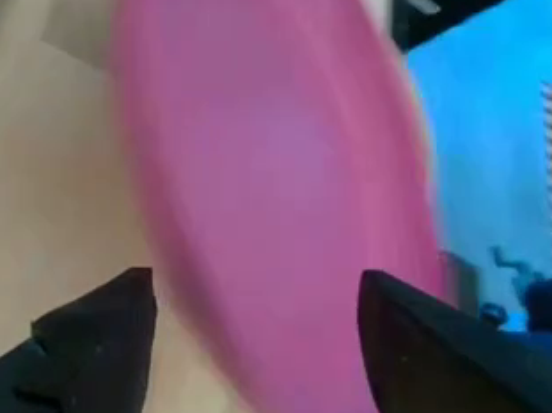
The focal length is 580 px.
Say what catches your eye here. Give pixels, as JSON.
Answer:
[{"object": "magenta plate", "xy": [270, 153]}]

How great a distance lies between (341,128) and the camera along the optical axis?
0.240 m

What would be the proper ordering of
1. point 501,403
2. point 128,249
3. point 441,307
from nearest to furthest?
point 501,403 → point 441,307 → point 128,249

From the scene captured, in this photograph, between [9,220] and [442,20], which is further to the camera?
[442,20]

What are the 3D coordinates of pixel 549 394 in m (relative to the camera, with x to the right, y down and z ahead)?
(0.028, 0.020, 0.066)

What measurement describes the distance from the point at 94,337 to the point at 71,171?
0.623ft

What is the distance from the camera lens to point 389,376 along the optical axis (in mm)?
93

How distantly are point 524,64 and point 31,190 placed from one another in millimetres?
1988

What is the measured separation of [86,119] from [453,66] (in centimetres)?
156.2

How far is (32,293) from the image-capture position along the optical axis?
22.2cm

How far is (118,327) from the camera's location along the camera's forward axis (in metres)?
0.077

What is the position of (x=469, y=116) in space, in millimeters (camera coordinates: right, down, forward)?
(516, -248, 1655)

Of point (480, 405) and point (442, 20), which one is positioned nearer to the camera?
point (480, 405)

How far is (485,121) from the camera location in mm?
1701

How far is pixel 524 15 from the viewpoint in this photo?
206.4 cm

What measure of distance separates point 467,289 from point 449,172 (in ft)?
4.097

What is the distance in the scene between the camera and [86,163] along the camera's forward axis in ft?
0.826

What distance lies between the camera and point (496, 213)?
5.259 feet
